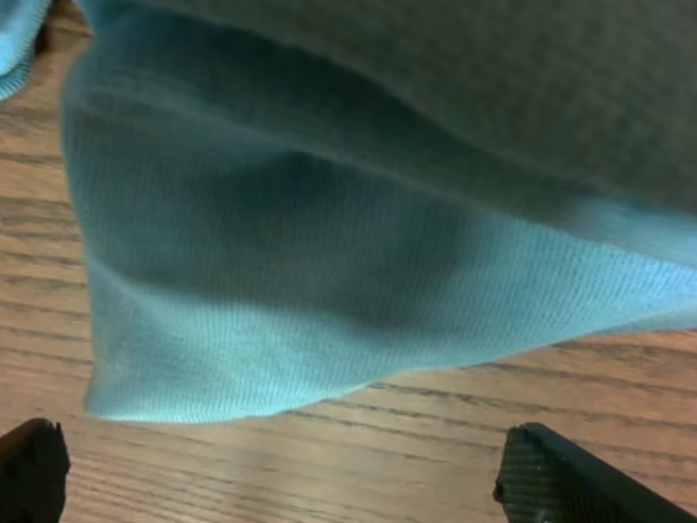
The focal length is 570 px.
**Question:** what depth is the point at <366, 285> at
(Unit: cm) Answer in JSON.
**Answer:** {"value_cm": 11.1}

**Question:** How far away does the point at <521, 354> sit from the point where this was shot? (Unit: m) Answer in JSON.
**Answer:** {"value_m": 0.134}

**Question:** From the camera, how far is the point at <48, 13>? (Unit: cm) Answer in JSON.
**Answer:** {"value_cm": 10.2}

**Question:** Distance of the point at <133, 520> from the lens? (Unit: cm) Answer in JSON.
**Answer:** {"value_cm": 17.4}

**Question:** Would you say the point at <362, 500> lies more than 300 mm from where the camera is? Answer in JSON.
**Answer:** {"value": false}

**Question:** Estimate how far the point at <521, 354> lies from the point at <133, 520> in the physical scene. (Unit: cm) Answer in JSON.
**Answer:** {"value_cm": 12.8}

